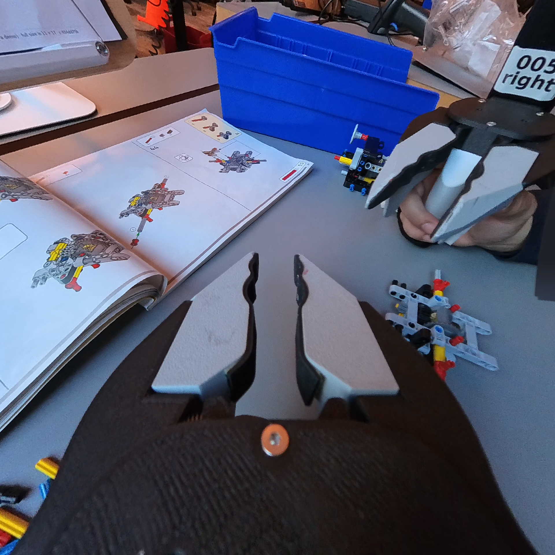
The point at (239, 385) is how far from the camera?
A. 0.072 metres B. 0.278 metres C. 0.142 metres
A. 0.072 metres
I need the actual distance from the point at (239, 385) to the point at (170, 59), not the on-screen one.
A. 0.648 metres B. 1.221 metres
A. 0.648 metres
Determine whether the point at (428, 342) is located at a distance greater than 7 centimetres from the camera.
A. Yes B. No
A. Yes
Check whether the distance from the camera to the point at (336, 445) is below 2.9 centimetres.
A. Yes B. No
B. No
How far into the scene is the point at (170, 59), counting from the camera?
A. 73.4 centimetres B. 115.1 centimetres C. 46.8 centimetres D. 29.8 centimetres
C. 46.8 centimetres
